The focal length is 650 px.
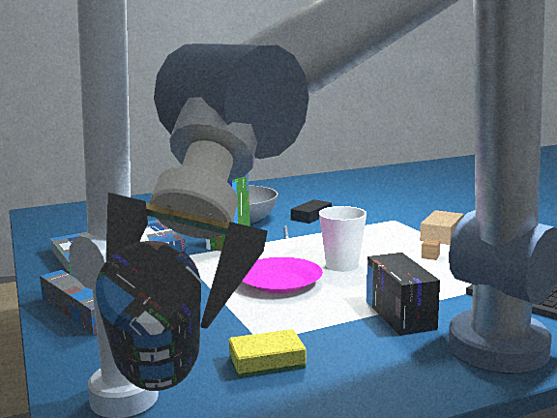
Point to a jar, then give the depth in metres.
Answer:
[151,313], 0.427 metres

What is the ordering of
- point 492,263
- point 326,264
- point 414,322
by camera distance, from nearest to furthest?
point 492,263, point 414,322, point 326,264

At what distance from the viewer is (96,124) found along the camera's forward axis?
0.68m

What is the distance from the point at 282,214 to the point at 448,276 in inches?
19.72

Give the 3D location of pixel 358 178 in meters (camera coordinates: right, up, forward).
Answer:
(0.232, 0.088, 1.896)

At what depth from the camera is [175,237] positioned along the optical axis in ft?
4.35

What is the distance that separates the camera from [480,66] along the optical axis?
76.9cm

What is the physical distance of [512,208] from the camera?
80.9 centimetres

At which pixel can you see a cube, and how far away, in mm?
(430, 249), 1249 mm

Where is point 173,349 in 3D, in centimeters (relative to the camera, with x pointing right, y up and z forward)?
(-7.4, -10.0, 46.1)

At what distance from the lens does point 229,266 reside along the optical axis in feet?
1.69

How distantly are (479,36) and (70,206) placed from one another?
1204 mm

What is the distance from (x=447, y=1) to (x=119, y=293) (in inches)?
18.14

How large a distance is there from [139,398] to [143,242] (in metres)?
0.38

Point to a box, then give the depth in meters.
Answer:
(402,293), 0.941 meters

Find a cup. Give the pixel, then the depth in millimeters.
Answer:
(342, 236), 1176 millimeters

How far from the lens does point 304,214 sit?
1.49 m

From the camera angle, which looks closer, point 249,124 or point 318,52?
point 249,124

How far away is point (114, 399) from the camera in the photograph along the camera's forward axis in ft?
2.49

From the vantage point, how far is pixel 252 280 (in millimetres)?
1155

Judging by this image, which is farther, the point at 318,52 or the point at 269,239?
the point at 269,239
